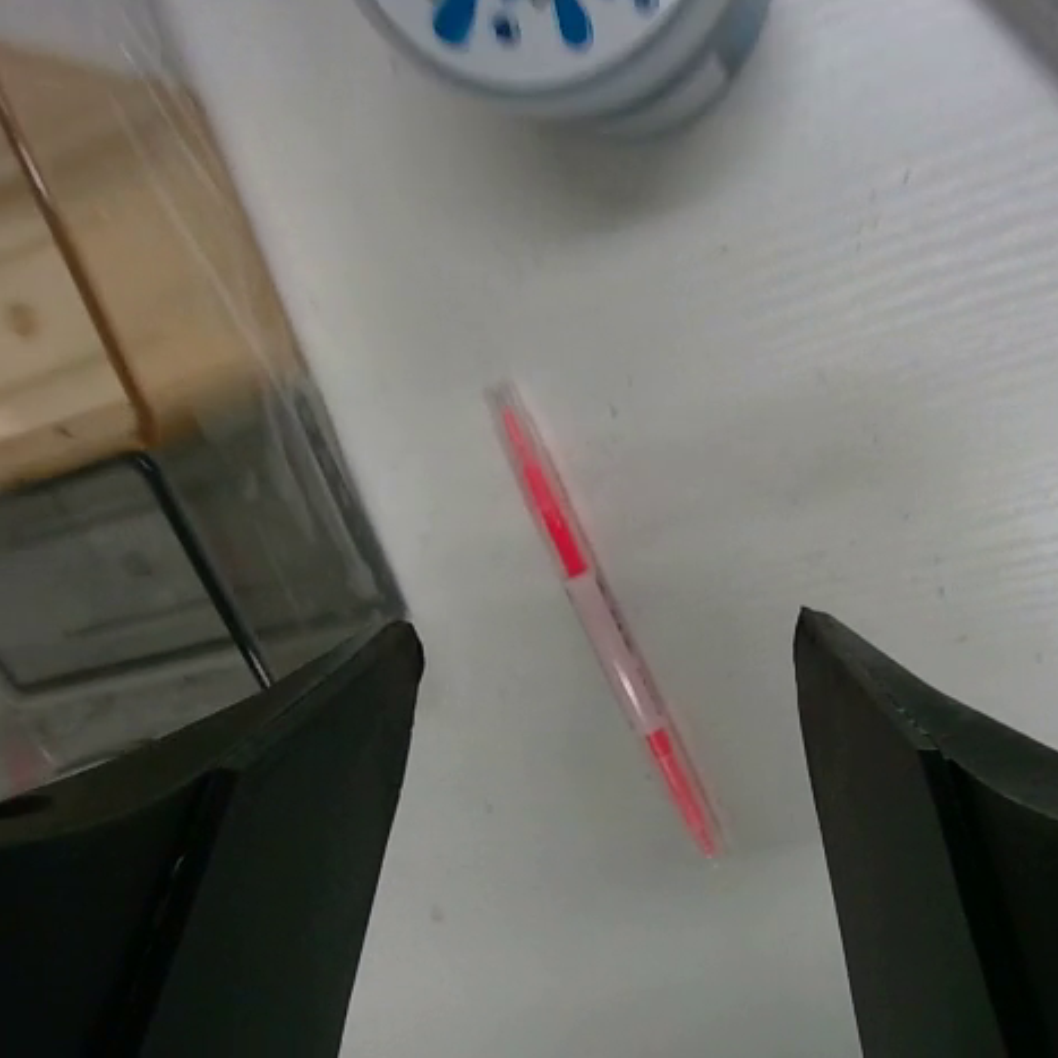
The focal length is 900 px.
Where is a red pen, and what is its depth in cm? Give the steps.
Location: (599, 617)
Endpoints: (496, 389), (712, 856)
Apparent size = sqrt((712 - 496)**2 + (856 - 389)**2) = 515 px
Physical size ~ 14.5 cm
Depth = focal length * physical size / apparent size = 900 * 14.5 / 515 = 25.3 cm
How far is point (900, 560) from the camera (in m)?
0.22
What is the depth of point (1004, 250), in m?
0.19
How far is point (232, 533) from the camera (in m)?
0.19
